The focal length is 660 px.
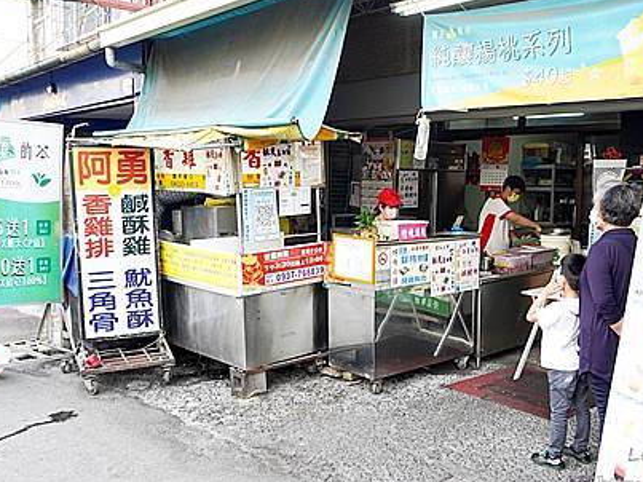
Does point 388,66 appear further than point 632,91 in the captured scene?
Yes

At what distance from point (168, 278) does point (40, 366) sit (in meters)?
1.81

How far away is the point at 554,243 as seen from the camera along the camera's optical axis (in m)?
8.09

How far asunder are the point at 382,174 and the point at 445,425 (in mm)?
4898

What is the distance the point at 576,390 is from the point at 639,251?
166 cm

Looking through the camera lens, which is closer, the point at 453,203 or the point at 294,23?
the point at 294,23

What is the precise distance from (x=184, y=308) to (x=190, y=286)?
0.34 meters

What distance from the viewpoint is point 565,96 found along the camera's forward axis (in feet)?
16.3

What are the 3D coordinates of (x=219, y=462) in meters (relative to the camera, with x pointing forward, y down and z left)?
(4.91, 1.64, 0.75)

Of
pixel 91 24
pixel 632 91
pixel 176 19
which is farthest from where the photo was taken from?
pixel 91 24

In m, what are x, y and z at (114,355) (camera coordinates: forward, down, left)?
(6.80, 1.16, 2.08)

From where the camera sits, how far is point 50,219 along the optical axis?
710 centimetres

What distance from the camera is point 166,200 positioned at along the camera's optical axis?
7.71 metres

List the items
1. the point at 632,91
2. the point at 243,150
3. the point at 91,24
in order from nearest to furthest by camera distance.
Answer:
the point at 632,91 → the point at 243,150 → the point at 91,24

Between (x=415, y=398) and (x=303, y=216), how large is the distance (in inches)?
88.2

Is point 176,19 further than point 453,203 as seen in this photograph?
No

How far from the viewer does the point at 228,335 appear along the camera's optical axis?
6.41 metres

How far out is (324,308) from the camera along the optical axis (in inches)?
270

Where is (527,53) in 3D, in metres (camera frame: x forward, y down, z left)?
(5.26, -1.53, -1.68)

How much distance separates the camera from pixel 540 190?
9639 millimetres

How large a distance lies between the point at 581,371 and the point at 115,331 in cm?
461

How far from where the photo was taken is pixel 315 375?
270 inches

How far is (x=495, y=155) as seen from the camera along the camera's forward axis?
9.63m
